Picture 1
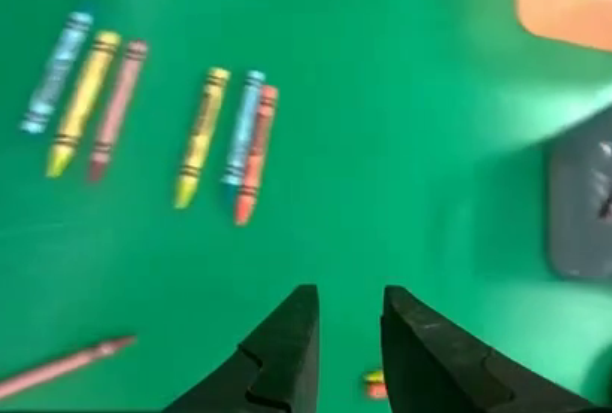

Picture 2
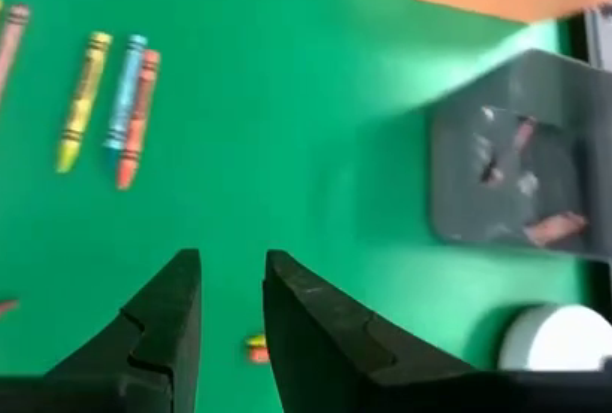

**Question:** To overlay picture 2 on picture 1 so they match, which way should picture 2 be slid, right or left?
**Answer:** Right.

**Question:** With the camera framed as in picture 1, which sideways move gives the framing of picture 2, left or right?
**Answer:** Right.

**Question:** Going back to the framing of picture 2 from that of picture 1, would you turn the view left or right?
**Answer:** Right.

